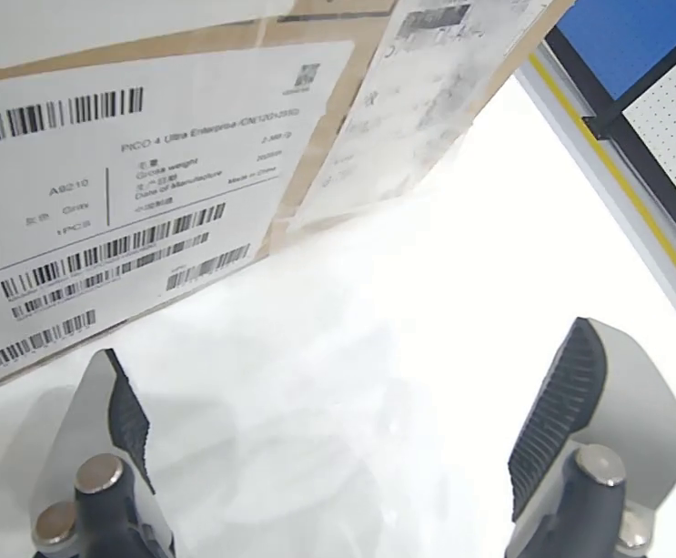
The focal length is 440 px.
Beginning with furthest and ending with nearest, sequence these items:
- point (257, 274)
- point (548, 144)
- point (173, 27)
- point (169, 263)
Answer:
point (548, 144), point (257, 274), point (169, 263), point (173, 27)

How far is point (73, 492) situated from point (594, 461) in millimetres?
91

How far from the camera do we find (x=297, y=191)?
148mm

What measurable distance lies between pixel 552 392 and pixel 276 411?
0.100 meters

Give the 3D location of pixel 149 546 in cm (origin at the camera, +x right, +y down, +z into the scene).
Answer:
(-2.9, 4.2, 6.6)

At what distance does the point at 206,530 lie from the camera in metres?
0.134

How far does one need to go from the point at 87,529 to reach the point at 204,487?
78 millimetres

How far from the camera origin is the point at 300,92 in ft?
0.342

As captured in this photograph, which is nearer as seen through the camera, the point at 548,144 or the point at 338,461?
the point at 338,461

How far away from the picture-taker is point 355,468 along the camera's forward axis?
15.9 centimetres

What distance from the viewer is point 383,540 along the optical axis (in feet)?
0.494

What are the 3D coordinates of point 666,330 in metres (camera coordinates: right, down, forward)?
(0.221, 0.037, 0.279)

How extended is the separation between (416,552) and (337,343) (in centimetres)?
8.2

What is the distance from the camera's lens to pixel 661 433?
0.071 metres

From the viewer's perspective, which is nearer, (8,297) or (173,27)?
(173,27)

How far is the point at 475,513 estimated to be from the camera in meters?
0.167

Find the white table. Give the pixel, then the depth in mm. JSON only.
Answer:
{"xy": [443, 250], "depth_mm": 231}

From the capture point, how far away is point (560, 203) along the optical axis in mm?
299
